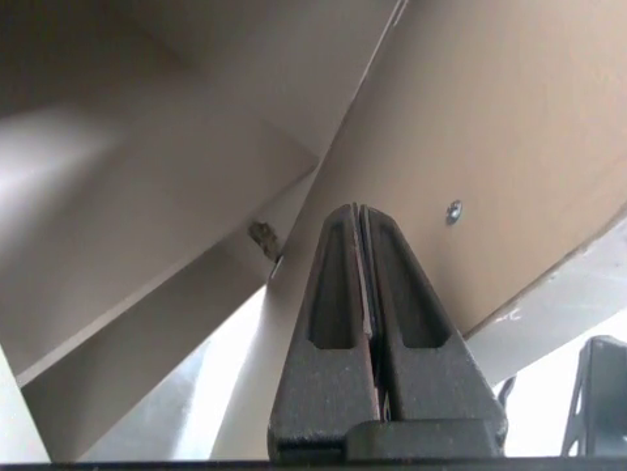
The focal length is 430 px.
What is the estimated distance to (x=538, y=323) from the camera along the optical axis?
11.4cm

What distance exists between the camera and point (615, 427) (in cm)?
35.0

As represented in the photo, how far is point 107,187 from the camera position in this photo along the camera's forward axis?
380mm

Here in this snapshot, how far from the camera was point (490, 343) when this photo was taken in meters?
0.124
